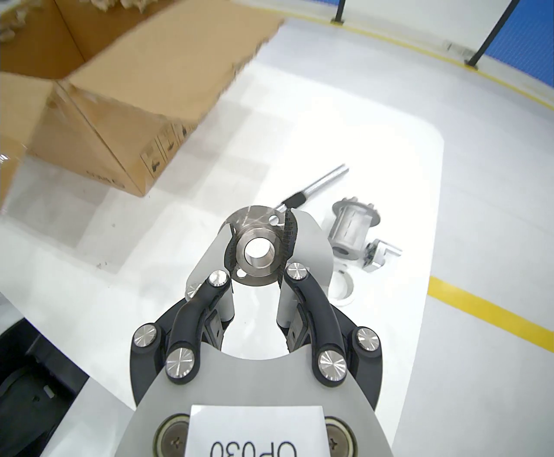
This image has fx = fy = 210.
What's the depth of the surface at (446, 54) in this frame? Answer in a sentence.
The camera sees the surface at (446, 54) at a depth of 75.6 inches.
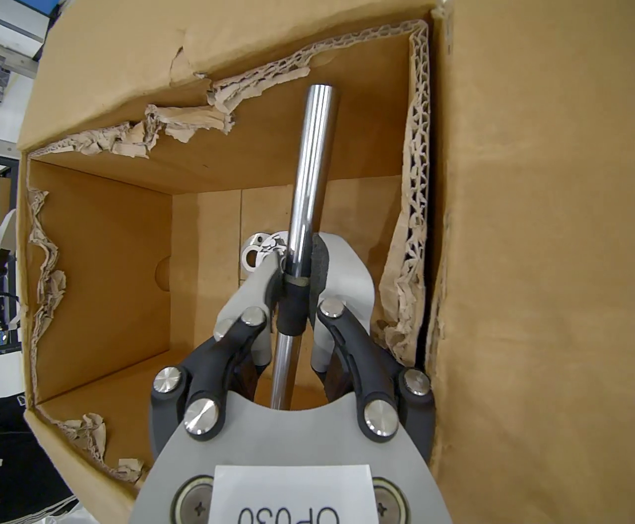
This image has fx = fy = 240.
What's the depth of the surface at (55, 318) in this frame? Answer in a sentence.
The camera sees the surface at (55, 318) at a depth of 8.8 inches.
